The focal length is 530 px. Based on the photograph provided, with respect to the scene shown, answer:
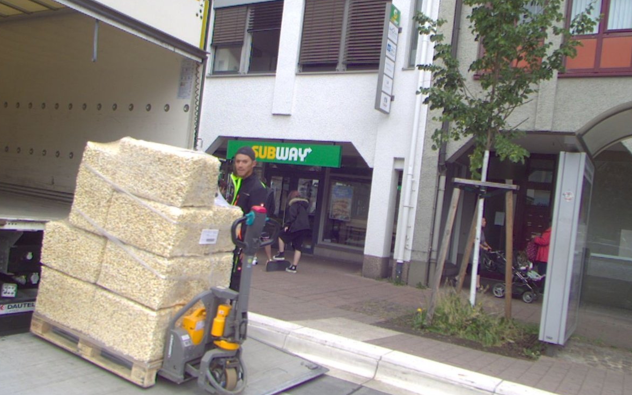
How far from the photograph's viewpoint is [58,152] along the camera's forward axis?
22.4 feet

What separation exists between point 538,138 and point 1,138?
30.0ft

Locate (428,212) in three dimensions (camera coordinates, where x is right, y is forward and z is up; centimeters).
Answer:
(218, 1017, -29)

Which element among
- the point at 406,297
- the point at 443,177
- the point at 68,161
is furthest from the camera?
the point at 443,177

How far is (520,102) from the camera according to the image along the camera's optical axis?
21.5 ft

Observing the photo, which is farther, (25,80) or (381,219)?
(381,219)

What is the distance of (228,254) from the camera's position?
4.21 meters

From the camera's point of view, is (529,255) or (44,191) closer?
(44,191)

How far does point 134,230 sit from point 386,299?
18.8ft

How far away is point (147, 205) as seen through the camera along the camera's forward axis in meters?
3.59

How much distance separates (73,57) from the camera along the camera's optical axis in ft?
22.5

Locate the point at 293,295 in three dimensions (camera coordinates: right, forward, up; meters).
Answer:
(-0.33, 7.78, -1.40)

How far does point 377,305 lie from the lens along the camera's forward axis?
7.89 m

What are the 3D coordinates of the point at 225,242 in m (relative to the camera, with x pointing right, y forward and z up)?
(-0.69, 4.05, -0.33)

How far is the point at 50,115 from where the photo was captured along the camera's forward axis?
7060 mm

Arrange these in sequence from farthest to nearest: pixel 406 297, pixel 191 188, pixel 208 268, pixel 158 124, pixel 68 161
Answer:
pixel 406 297 > pixel 68 161 > pixel 158 124 > pixel 208 268 > pixel 191 188

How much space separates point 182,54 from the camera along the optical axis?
17.5 ft

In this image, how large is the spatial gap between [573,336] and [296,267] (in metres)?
5.21

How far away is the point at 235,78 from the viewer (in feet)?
43.0

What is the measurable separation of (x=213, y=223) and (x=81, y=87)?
3934 millimetres

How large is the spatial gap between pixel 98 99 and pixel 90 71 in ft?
1.28

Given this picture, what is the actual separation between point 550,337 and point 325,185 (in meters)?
8.94

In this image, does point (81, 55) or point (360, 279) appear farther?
point (360, 279)
